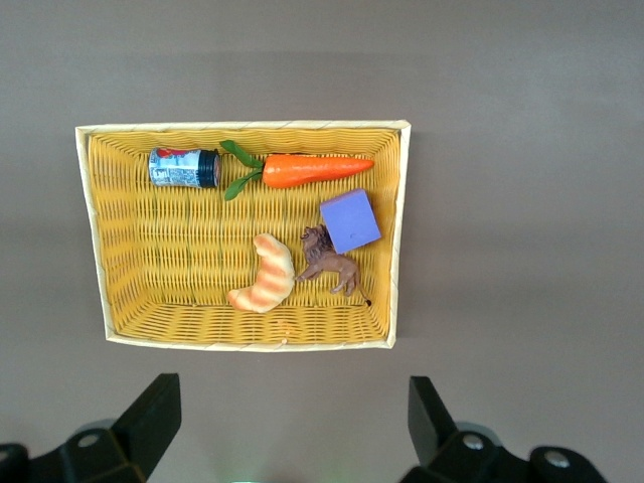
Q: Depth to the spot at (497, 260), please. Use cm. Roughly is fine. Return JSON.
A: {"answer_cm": 55}
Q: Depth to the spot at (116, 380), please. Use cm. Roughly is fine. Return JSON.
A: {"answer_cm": 59}
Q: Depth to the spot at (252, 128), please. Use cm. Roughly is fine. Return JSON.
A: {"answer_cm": 44}
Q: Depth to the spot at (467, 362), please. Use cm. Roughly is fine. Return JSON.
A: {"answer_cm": 59}
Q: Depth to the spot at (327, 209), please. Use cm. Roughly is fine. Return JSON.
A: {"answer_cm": 48}
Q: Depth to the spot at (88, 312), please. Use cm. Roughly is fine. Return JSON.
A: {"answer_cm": 57}
